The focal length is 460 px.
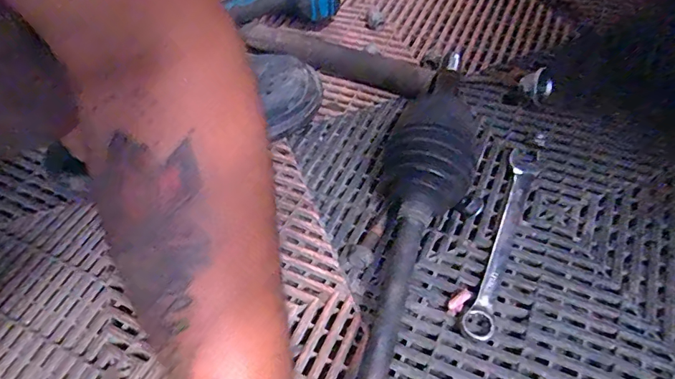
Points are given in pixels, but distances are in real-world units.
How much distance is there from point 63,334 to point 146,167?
293mm

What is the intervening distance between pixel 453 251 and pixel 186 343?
0.893ft

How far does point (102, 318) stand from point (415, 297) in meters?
0.27

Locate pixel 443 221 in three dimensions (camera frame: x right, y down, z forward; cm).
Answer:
(10.0, 3.0, 43.8)

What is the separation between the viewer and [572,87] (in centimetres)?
48.9

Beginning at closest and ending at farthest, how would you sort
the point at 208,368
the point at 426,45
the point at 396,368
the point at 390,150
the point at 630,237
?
the point at 208,368 → the point at 396,368 → the point at 630,237 → the point at 390,150 → the point at 426,45

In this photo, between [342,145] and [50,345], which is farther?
[342,145]

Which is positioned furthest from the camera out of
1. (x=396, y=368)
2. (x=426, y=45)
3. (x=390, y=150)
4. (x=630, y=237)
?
(x=426, y=45)

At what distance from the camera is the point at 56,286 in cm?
42.4

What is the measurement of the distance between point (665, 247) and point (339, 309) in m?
0.29

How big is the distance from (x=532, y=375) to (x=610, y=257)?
134mm

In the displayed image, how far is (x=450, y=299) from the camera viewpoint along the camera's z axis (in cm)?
38.3

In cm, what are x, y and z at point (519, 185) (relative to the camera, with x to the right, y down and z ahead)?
(17.4, -0.3, 44.4)

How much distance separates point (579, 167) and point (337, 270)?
0.25 meters

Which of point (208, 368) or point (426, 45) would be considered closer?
point (208, 368)

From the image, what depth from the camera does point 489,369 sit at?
34.9 cm

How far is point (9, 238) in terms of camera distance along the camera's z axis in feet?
1.41

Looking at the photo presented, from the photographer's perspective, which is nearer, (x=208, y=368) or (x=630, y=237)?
(x=208, y=368)

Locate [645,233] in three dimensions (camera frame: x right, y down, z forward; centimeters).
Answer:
(27.3, 3.9, 40.9)

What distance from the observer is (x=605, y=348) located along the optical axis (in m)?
0.35

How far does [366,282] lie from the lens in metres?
0.40

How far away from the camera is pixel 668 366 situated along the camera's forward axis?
0.34 meters

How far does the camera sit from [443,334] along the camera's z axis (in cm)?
36.9
